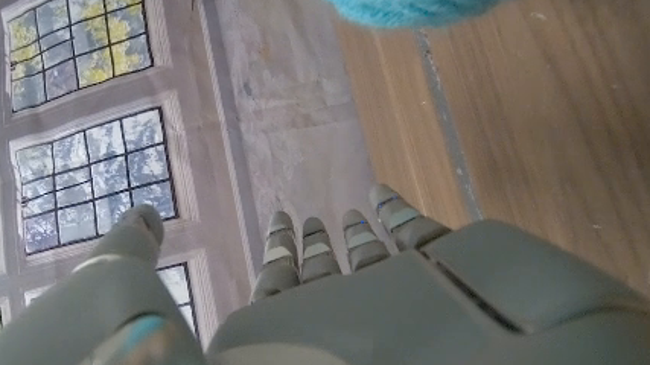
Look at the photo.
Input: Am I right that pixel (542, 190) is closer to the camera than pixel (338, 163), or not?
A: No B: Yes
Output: B
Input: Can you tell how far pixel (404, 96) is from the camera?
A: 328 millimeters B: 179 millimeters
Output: A
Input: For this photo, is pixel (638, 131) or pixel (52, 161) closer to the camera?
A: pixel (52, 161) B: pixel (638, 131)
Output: B
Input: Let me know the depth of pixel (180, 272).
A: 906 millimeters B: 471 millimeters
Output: B
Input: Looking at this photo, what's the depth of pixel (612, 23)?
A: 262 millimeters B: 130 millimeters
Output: B
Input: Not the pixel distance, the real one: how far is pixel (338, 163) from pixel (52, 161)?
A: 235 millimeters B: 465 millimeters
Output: B
